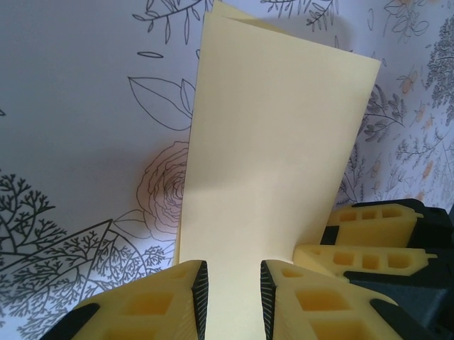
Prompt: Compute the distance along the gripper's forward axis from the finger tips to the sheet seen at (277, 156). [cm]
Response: The sheet seen at (277, 156) is 5.1 cm ahead.

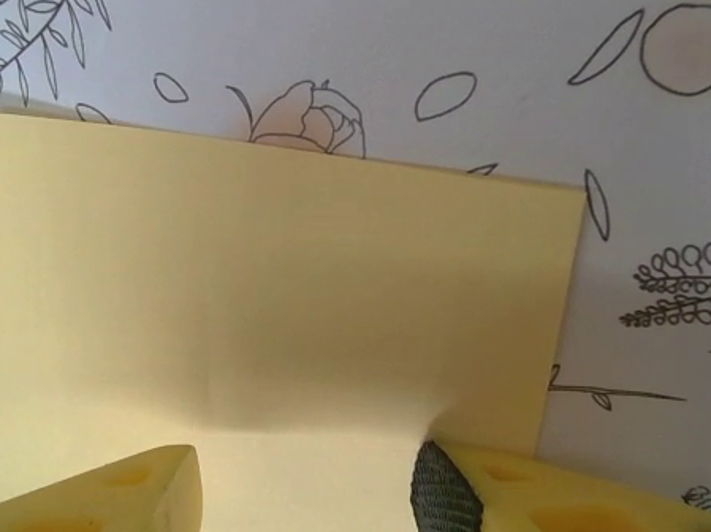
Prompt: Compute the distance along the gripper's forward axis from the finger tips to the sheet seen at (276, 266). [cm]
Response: The sheet seen at (276, 266) is 1.1 cm ahead.

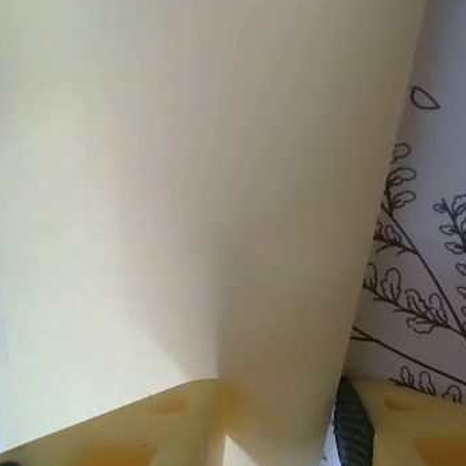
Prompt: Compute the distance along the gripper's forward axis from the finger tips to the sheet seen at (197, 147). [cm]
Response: The sheet seen at (197, 147) is 1.2 cm ahead.

